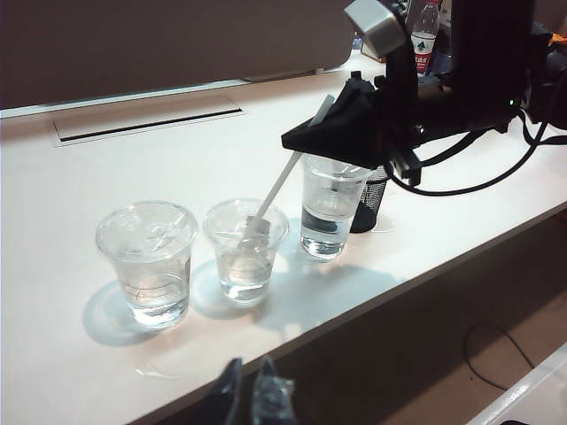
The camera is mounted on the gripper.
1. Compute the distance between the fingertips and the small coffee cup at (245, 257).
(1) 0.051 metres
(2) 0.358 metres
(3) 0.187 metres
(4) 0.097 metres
2
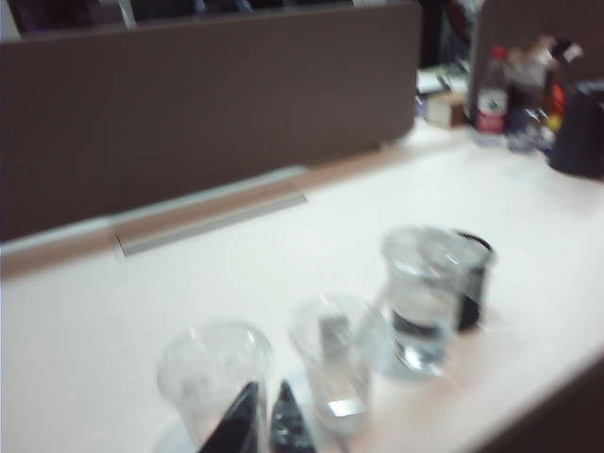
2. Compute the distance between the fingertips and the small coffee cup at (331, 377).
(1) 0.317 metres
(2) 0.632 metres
1
